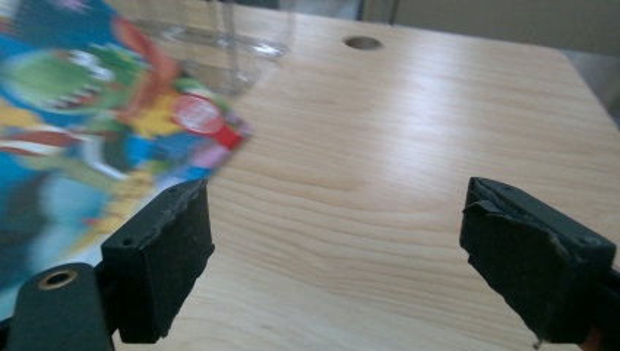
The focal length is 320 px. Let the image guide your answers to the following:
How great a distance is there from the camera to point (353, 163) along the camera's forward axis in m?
0.233

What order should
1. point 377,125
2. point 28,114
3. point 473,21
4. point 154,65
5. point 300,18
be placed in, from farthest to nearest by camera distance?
point 473,21 → point 300,18 → point 377,125 → point 154,65 → point 28,114

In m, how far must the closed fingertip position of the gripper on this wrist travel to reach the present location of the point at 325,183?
0.105

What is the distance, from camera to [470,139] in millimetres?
259

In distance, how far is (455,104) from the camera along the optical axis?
0.301 m

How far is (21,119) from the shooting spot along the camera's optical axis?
0.179 meters

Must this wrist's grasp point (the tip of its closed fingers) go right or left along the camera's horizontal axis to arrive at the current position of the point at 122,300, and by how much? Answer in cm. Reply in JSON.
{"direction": "left", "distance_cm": 4.3}

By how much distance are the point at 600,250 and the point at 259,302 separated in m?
0.134

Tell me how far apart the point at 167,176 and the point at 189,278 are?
0.503 ft

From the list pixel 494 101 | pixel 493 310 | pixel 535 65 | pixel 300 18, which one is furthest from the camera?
pixel 300 18

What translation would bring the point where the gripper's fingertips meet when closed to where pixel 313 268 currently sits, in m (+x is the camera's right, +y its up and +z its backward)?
(-0.007, -0.043, -0.058)

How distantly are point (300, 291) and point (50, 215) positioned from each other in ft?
0.465

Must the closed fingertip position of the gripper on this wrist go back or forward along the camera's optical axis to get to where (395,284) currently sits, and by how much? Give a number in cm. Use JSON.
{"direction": "forward", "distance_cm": 5.2}

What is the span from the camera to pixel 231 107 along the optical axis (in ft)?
0.932

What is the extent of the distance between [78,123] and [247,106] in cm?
13.1

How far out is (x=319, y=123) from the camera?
270 mm

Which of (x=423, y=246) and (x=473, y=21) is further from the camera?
(x=473, y=21)

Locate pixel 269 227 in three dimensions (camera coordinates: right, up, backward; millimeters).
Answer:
(-24, -31, -189)

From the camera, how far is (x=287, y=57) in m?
0.367

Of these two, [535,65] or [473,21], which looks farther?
[473,21]

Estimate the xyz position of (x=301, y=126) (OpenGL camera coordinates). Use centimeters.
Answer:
(-0.6, 4.1, -26.6)

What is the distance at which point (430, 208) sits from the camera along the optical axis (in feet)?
0.669

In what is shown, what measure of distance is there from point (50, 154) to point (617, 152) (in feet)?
1.319

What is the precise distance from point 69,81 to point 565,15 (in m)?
1.578

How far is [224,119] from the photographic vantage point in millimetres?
250

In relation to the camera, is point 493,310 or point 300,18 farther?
point 300,18

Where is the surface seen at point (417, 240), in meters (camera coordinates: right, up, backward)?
(0.063, -0.038, -0.185)
